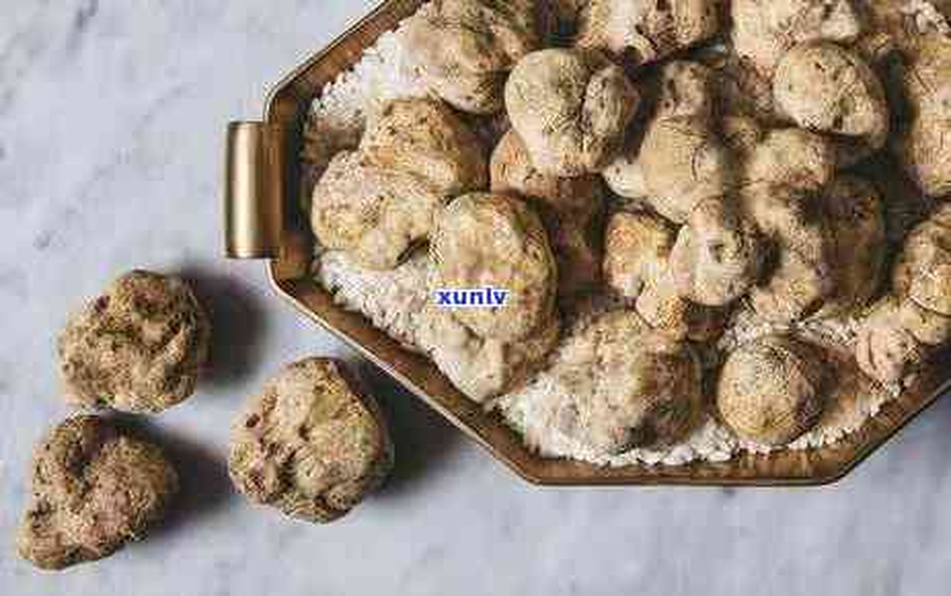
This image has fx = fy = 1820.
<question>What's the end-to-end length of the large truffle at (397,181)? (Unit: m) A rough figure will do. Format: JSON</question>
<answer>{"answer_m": 0.07}</answer>
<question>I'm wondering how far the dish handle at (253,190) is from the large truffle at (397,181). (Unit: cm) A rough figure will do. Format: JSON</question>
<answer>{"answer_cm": 5}</answer>
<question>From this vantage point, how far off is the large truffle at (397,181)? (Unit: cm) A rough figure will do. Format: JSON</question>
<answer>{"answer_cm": 66}</answer>
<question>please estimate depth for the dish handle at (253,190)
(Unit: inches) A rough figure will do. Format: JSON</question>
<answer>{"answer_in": 26}</answer>
